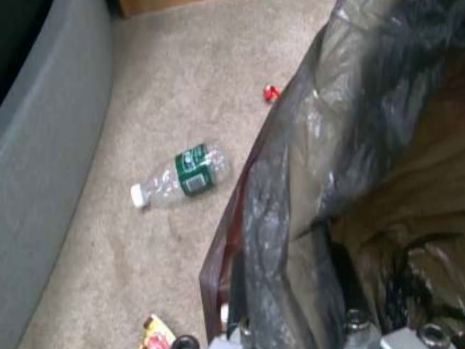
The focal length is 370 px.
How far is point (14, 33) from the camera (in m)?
0.607
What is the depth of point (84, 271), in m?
0.681
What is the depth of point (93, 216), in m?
0.741
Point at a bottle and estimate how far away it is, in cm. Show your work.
Location: (199, 168)
Endpoints: (133, 202), (224, 156)
Size in pixels = √((224 − 133)² + (202 − 156)²) = 102 px
Real size ≈ 18.8 cm
Depth = focal length × real size / size in pixels = 370 × 18.8 / 102 = 68.2 cm
